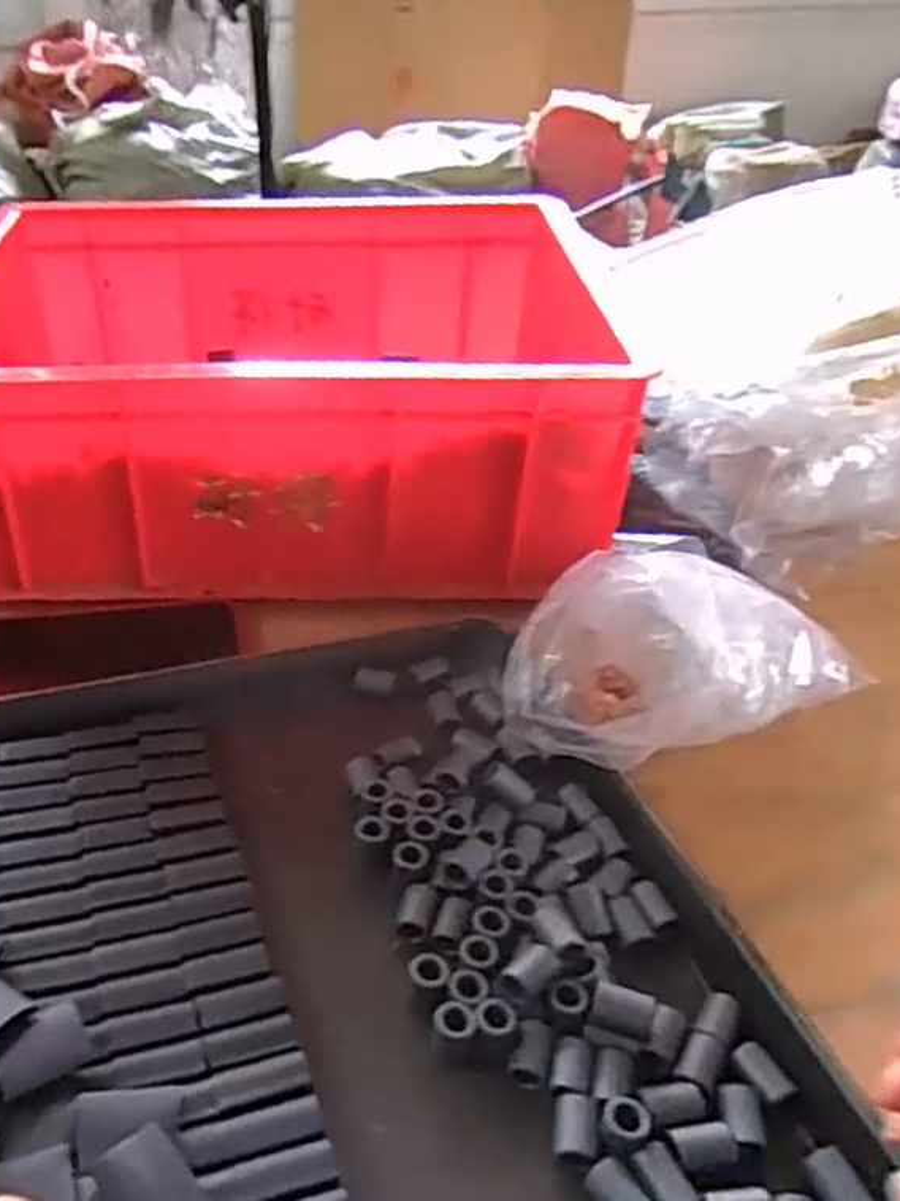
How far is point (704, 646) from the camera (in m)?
0.42
